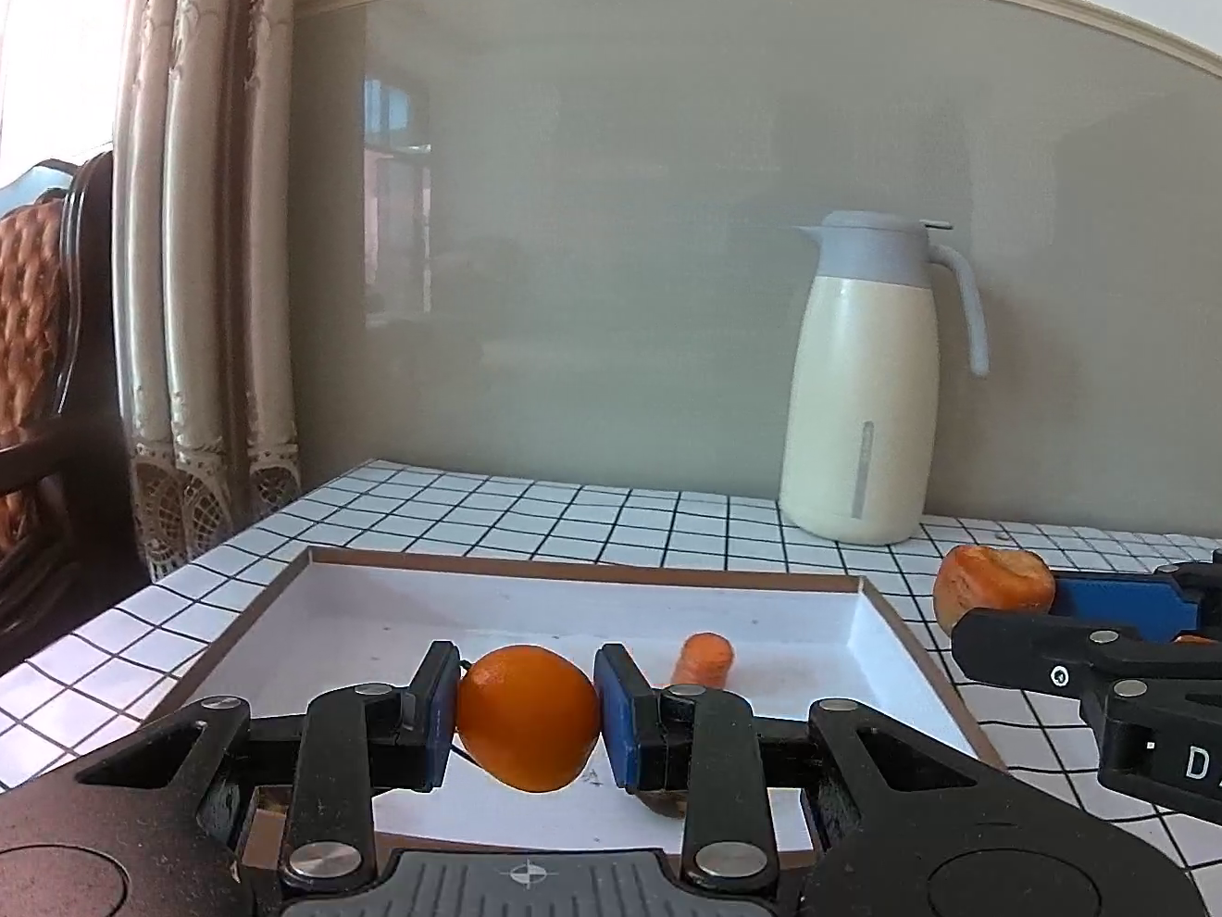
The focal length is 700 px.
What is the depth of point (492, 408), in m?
0.718
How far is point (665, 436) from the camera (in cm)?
67.5
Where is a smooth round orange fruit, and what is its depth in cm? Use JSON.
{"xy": [528, 718], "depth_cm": 13.1}
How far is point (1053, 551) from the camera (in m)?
0.503
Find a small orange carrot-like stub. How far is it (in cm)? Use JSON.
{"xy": [704, 658], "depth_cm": 33.1}
